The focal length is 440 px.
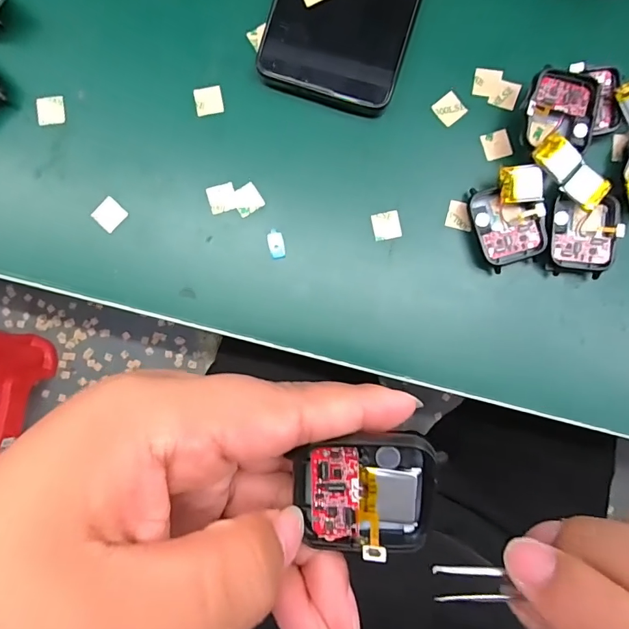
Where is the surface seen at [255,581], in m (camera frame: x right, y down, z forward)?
(-0.014, 0.061, 0.099)

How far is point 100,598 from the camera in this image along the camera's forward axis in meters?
0.09

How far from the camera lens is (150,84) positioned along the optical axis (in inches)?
9.97

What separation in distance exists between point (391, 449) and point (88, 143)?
241mm

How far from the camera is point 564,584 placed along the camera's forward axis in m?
0.11

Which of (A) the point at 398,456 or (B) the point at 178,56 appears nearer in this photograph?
(A) the point at 398,456

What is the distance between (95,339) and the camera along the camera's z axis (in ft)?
3.19

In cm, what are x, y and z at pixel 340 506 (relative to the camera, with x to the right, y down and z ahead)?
(0.8, 6.0, 13.5)

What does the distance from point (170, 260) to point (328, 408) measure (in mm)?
164

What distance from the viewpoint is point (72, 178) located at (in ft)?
0.83

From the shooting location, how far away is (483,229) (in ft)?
0.80

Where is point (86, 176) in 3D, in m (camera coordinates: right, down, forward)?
(-0.132, -0.080, 0.251)

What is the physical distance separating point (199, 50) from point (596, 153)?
24.0 centimetres

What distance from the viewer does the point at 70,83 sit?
25.3 centimetres

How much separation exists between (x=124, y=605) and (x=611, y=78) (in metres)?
0.31

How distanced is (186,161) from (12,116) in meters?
0.10

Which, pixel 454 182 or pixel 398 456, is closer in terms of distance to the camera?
pixel 398 456

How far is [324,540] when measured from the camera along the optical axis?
0.14m

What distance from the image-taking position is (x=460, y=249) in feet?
0.83

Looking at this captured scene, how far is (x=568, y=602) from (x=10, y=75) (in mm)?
345
